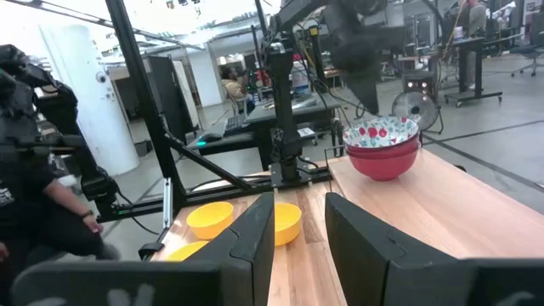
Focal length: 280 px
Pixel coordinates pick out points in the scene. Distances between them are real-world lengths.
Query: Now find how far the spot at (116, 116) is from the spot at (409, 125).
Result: Approximately 4.51 m.
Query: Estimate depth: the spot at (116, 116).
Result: Approximately 4.12 m.
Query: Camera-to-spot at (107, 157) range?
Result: Approximately 4.12 m.
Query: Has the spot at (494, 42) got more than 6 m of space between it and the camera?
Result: No.
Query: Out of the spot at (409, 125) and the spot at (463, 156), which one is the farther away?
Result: The spot at (463, 156).
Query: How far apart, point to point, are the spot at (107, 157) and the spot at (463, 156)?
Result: Approximately 4.61 m.
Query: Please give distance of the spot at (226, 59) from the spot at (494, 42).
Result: Approximately 4.46 m.
